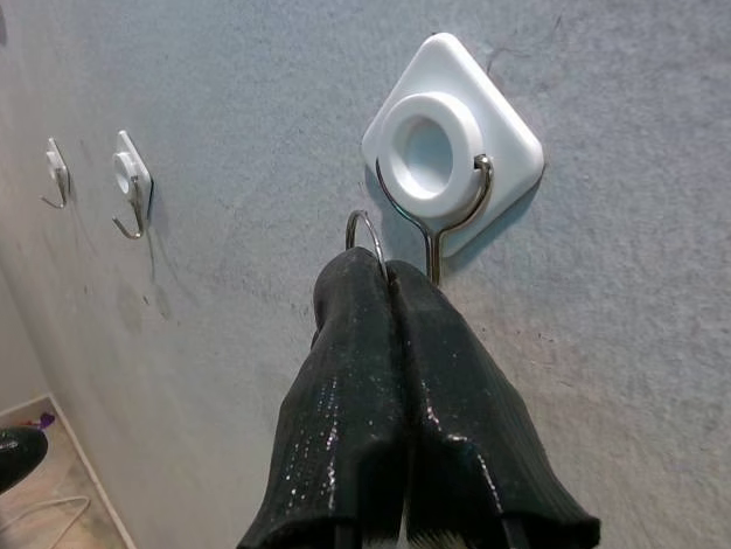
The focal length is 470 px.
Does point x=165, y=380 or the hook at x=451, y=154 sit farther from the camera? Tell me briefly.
Point x=165, y=380, it's more distant.

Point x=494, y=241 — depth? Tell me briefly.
Its depth is about 12.1 cm.

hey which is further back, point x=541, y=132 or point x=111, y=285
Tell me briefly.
My answer is point x=111, y=285.

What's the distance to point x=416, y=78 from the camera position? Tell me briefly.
It's 11.8 cm away.

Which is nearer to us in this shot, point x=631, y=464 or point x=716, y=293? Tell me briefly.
Looks like point x=716, y=293.

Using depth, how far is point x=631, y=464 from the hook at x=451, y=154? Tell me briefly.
Estimated: 8.6 cm.

